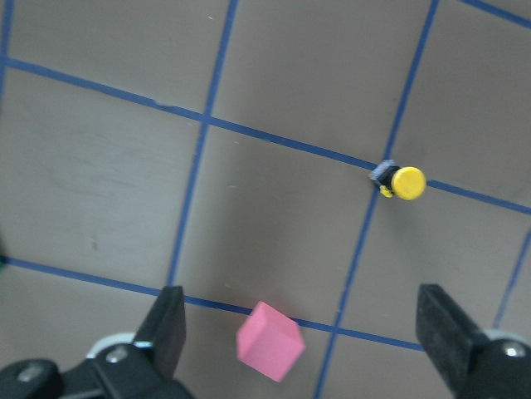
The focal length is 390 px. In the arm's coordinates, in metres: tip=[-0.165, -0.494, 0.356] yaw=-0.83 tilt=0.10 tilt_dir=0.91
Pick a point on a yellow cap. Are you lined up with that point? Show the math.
Yellow cap: pixel (408, 182)
Spot straight below the gripper: (291, 198)
Gap right in the image: about 0.133 m
Gap up in the image: about 0.024 m
Image right, in the arm's axes = (cos(yaw), sin(yaw)) = (cos(-0.83), sin(-0.83)) = (0.675, -0.738)
Image up, in the arm's axes = (-sin(yaw), cos(yaw)) = (0.738, 0.675)
Move = gap right * image right + gap up * image up = 0.133 * (0.675, -0.738) + 0.024 * (0.738, 0.675) = (0.107, -0.082) m
Target = tip + move = (-0.165, -0.494) + (0.107, -0.082) = (-0.058, -0.576) m
Length of the move = sqrt(0.107^2 + (-0.082)^2) = 0.135 m
Lined up (within 0.02 m)? 0.135 >= 0.02, so no
